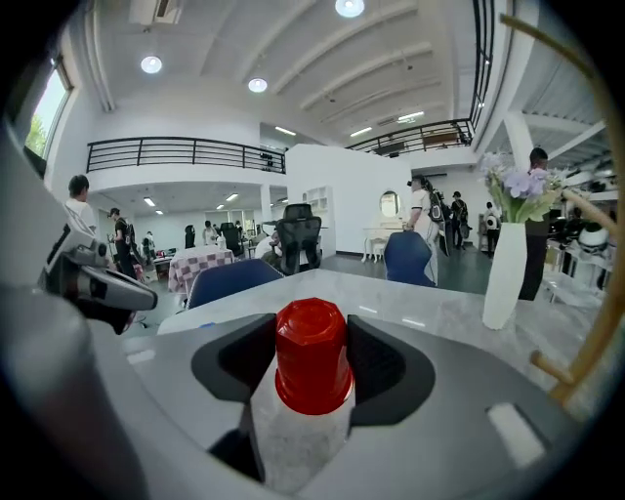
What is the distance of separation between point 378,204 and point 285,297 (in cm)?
327.6

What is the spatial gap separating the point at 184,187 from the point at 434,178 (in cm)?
763.2

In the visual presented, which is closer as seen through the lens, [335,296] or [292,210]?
[335,296]

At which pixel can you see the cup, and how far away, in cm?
(313, 353), 7.4 cm

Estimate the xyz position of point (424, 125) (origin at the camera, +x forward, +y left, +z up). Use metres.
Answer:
(3.035, -3.293, 3.485)

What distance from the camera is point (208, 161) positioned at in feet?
11.404

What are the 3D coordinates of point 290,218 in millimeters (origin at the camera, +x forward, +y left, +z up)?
(1566, 240, 270)

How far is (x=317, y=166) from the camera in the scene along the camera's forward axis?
13.256ft

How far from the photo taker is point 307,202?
175.04 inches

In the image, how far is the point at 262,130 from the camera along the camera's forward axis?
5.063 metres

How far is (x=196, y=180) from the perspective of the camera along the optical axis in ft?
10.618

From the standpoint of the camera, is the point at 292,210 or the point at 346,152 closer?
the point at 292,210

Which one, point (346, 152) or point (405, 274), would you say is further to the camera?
point (346, 152)

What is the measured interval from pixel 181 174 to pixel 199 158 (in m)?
0.743

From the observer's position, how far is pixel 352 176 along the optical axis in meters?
3.411

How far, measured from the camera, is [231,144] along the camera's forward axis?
3798mm

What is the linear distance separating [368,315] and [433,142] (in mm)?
5338

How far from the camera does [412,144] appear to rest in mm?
3681
